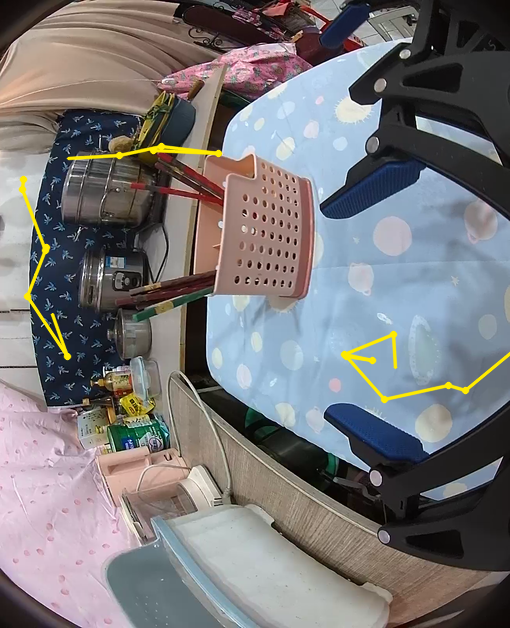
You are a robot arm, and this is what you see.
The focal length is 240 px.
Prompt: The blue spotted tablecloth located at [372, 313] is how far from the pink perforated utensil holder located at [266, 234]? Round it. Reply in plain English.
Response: Straight-line distance, the pink perforated utensil holder located at [266, 234] to the blue spotted tablecloth located at [372, 313]: 16cm.

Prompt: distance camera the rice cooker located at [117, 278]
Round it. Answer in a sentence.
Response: The rice cooker located at [117, 278] is at a depth of 73cm.

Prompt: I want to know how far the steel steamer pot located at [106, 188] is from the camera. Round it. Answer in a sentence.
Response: The steel steamer pot located at [106, 188] is at a depth of 57cm.

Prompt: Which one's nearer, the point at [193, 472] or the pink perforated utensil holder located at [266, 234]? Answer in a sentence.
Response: Between the point at [193, 472] and the pink perforated utensil holder located at [266, 234], the one more in the foreground is the pink perforated utensil holder located at [266, 234].

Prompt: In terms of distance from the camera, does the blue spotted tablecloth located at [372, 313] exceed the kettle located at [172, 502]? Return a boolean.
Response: false

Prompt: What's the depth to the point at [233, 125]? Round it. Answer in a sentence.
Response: In camera coordinates, the point at [233, 125] has a depth of 47cm.

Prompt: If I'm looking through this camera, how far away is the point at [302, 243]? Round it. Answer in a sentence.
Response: Relative to the camera, the point at [302, 243] sits at a depth of 31cm.

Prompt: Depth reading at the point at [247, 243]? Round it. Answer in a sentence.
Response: The point at [247, 243] has a depth from the camera of 26cm.

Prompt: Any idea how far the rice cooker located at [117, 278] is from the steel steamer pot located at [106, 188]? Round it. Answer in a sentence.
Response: The straight-line distance between the rice cooker located at [117, 278] and the steel steamer pot located at [106, 188] is 31cm.

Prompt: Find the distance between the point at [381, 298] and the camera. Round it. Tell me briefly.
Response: The point at [381, 298] sits 25cm from the camera.

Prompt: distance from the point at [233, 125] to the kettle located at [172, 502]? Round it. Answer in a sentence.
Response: The real-world distance between the point at [233, 125] and the kettle located at [172, 502] is approximately 101cm.

